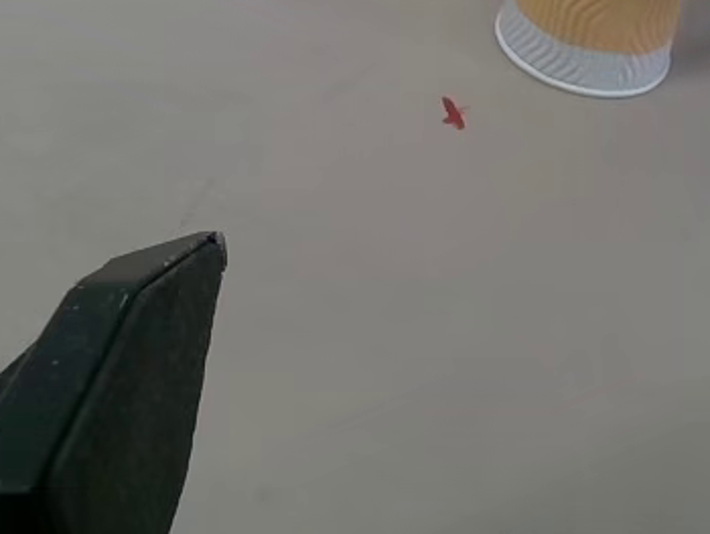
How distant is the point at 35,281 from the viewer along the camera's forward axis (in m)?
0.23

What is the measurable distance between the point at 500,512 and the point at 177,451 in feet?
0.39

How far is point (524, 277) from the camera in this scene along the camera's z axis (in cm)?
23.7

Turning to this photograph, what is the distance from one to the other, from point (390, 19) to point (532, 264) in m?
0.14

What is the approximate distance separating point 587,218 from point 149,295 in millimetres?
199

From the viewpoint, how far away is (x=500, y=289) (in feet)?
0.77

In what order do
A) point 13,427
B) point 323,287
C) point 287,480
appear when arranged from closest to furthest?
point 13,427
point 287,480
point 323,287

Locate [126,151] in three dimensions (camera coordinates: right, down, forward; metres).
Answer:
(-0.073, -0.037, 0.262)

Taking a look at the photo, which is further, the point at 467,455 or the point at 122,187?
the point at 122,187

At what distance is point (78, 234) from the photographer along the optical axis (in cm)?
23.8

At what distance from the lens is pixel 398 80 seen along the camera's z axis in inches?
11.68

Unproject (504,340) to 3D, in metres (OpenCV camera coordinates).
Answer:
(0.041, 0.020, 0.221)

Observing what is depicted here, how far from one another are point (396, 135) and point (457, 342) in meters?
0.09

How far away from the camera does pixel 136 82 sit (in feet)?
0.93

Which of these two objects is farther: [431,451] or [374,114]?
[374,114]

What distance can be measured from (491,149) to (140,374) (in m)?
0.21

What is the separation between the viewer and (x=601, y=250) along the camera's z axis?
24.5 centimetres

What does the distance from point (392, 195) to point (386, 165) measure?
0.57 inches

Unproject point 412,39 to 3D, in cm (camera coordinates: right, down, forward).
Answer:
(2.3, -9.1, 31.4)

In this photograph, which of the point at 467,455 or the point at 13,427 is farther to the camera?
the point at 467,455

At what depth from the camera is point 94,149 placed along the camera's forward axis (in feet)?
0.86

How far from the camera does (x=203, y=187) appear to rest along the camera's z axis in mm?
253

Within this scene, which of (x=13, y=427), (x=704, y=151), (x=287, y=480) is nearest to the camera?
(x=13, y=427)
